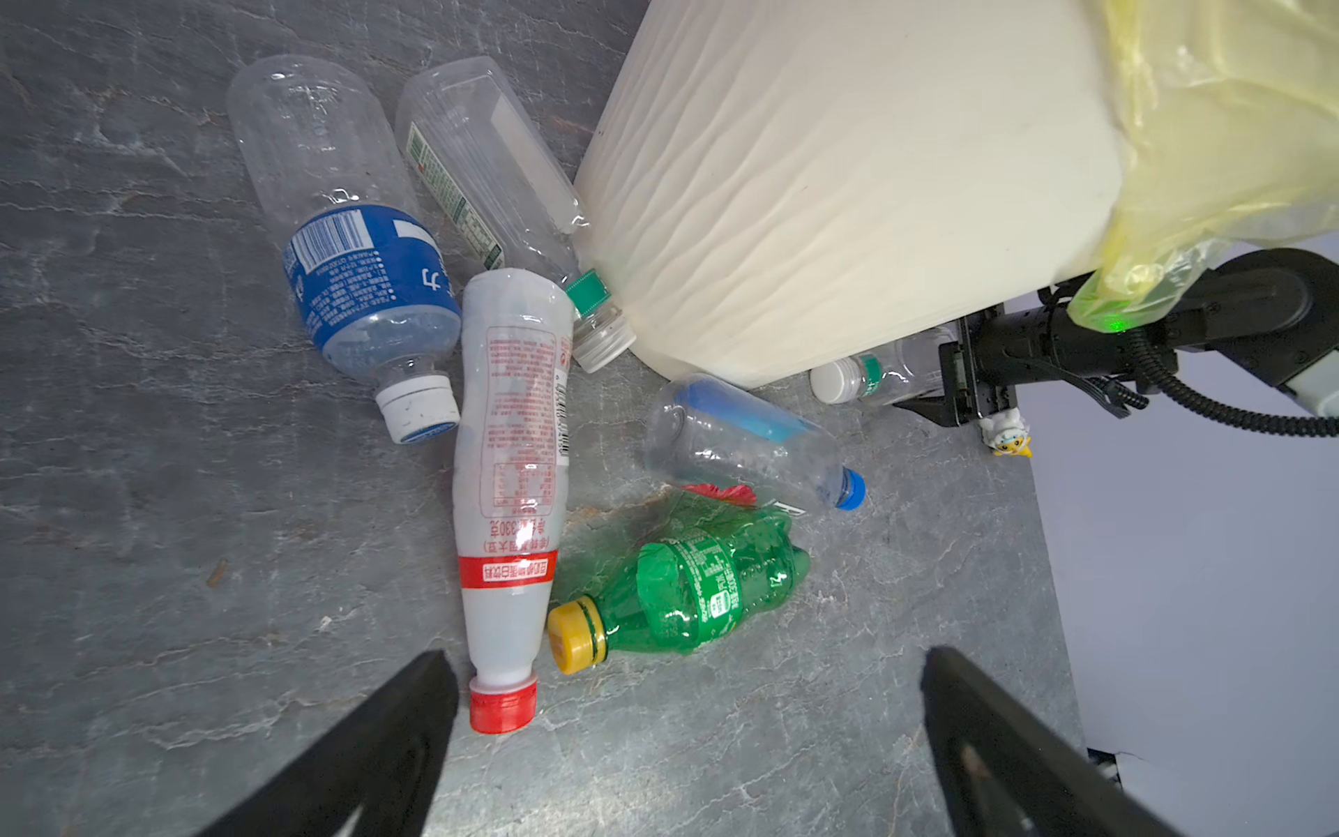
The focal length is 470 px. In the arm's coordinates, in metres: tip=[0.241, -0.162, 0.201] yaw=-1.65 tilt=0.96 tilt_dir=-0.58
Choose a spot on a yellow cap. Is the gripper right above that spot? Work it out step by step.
Yellow cap: pixel (571, 637)
Going straight down, the gripper lands at: (481, 630)
Gap right in the image ~ 0.038 m
Gap up in the image ~ -0.004 m
Image right, in the arm's axes = (cos(yaw), sin(yaw)) = (cos(-1.65), sin(-1.65)) = (-0.079, -0.997)
Image up, in the arm's axes = (-sin(yaw), cos(yaw)) = (0.997, -0.079)
Move = gap right * image right + gap up * image up = 0.038 * (-0.079, -0.997) + (-0.004) * (0.997, -0.079) = (-0.007, -0.038) m
Target = tip + move = (0.241, -0.162) + (-0.007, -0.038) = (0.234, -0.200) m
Length of the move = sqrt((-0.007)**2 + (-0.038)**2) = 0.039 m
Lined up (within 0.02 m)? 0.039 >= 0.02, so no
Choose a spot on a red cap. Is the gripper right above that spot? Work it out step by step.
Red cap: pixel (504, 709)
Going straight down, the gripper lands at: (481, 630)
Gap right in the image ~ 0.016 m
Gap up in the image ~ -0.032 m
Image right, in the arm's axes = (cos(yaw), sin(yaw)) = (cos(-1.65), sin(-1.65)) = (-0.079, -0.997)
Image up, in the arm's axes = (-sin(yaw), cos(yaw)) = (0.997, -0.079)
Move = gap right * image right + gap up * image up = 0.016 * (-0.079, -0.997) + (-0.032) * (0.997, -0.079) = (-0.033, -0.013) m
Target = tip + move = (0.241, -0.162) + (-0.033, -0.013) = (0.208, -0.175) m
Length of the move = sqrt((-0.033)**2 + (-0.013)**2) = 0.035 m
Lined up (within 0.02 m)? 0.035 >= 0.02, so no
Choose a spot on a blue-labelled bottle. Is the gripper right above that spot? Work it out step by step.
Blue-labelled bottle: pixel (362, 290)
Going straight down, the gripper lands at: (481, 630)
Gap right in the image ~ -0.069 m
Gap up in the image ~ 0.127 m
Image right, in the arm's axes = (cos(yaw), sin(yaw)) = (cos(-1.65), sin(-1.65)) = (-0.079, -0.997)
Image up, in the arm's axes = (-sin(yaw), cos(yaw)) = (0.997, -0.079)
Move = gap right * image right + gap up * image up = -0.069 * (-0.079, -0.997) + 0.127 * (0.997, -0.079) = (0.132, 0.059) m
Target = tip + move = (0.241, -0.162) + (0.132, 0.059) = (0.373, -0.103) m
Length of the move = sqrt(0.132**2 + 0.059**2) = 0.145 m
Lined up (within 0.02 m)? 0.145 >= 0.02, so no
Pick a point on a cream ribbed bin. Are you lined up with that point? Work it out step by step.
Cream ribbed bin: pixel (834, 181)
Going straight down, the gripper lands at: (481, 630)
Gap right in the image ~ 0.068 m
Gap up in the image ~ 0.150 m
Image right, in the arm's axes = (cos(yaw), sin(yaw)) = (cos(-1.65), sin(-1.65)) = (-0.079, -0.997)
Image up, in the arm's axes = (-sin(yaw), cos(yaw)) = (0.997, -0.079)
Move = gap right * image right + gap up * image up = 0.068 * (-0.079, -0.997) + 0.150 * (0.997, -0.079) = (0.144, -0.080) m
Target = tip + move = (0.241, -0.162) + (0.144, -0.080) = (0.385, -0.242) m
Length of the move = sqrt(0.144**2 + (-0.080)**2) = 0.165 m
Lined up (within 0.02 m)? 0.165 >= 0.02, so no
